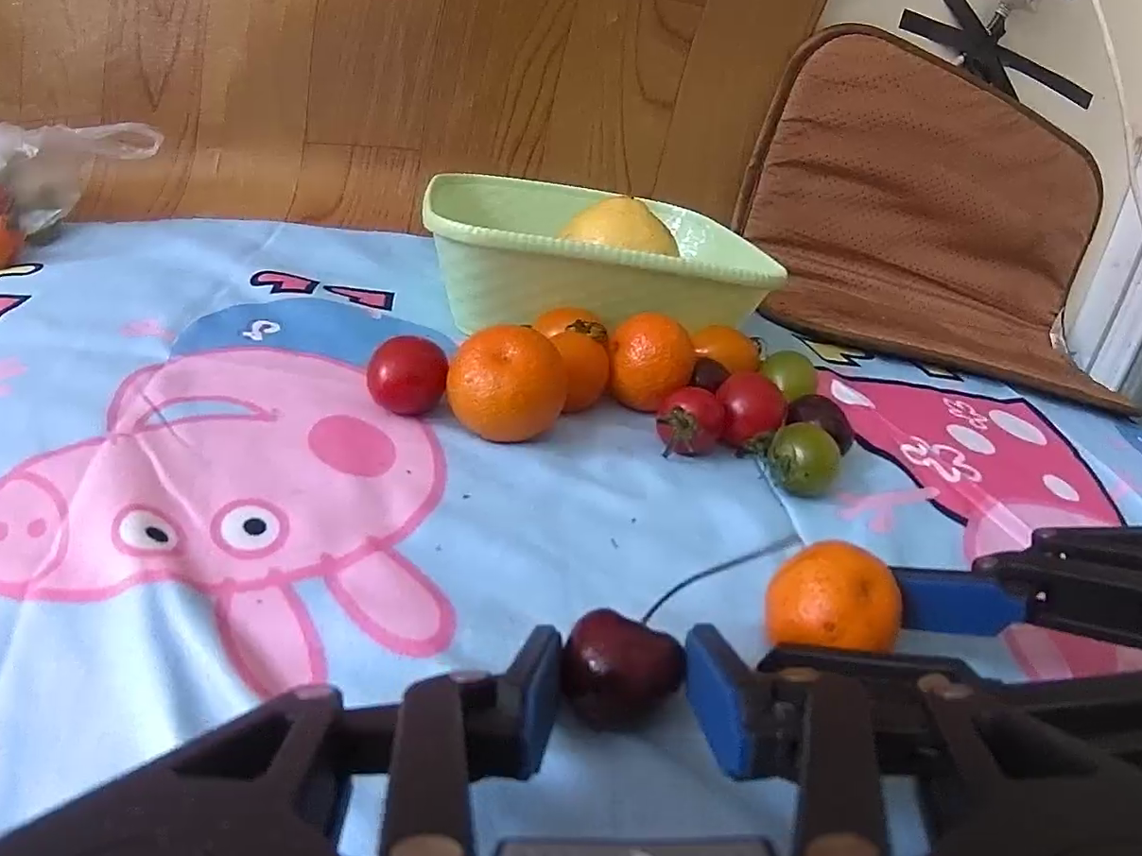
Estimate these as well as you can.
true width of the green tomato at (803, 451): 3 cm
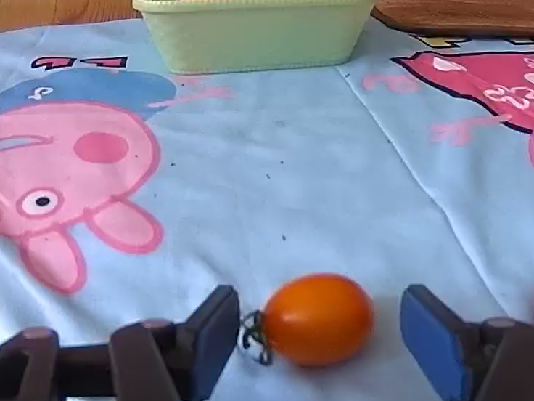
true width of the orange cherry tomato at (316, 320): 3 cm
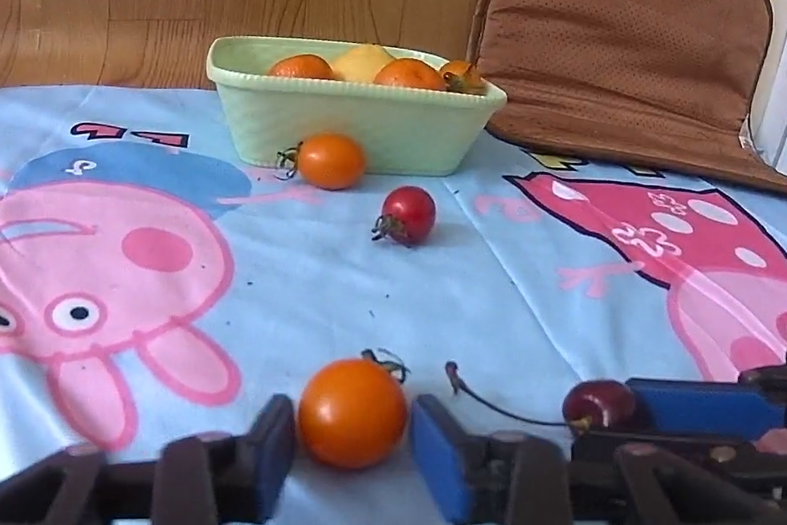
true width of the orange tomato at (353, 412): 3 cm
